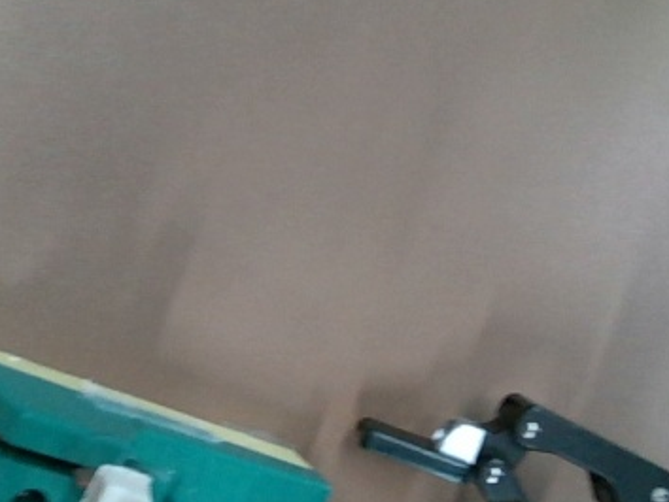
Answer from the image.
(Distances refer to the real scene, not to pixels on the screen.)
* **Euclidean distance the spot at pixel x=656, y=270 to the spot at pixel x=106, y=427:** 250 millimetres
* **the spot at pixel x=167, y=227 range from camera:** 219 millimetres
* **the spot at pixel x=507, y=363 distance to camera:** 291 millimetres
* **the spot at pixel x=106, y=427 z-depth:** 179 millimetres
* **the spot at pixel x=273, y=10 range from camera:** 226 millimetres
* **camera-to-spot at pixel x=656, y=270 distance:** 326 millimetres
